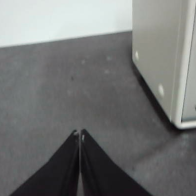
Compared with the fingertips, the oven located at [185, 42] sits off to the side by 10.1 cm to the right.
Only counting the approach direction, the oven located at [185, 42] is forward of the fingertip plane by 11.4 cm.
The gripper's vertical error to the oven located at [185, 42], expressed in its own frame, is 3.1 cm up.
